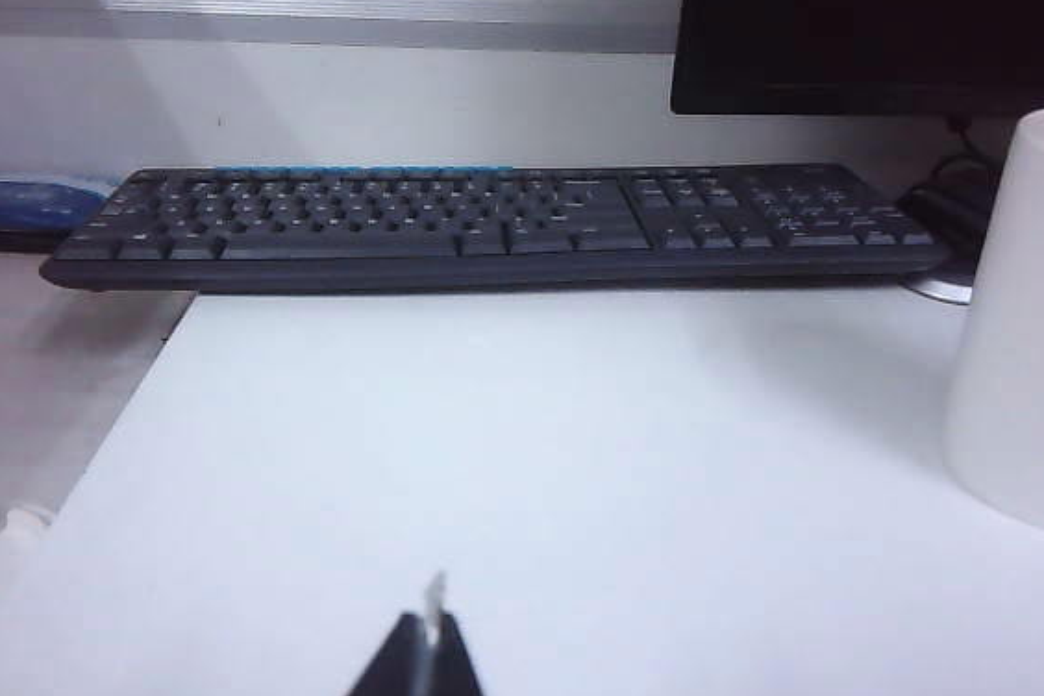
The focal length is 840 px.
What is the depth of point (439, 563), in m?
0.264
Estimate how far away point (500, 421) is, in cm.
33.1
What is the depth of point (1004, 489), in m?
0.283
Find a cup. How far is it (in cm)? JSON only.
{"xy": [1019, 415], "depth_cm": 26.6}
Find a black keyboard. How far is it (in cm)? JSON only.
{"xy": [178, 228], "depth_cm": 43.1}
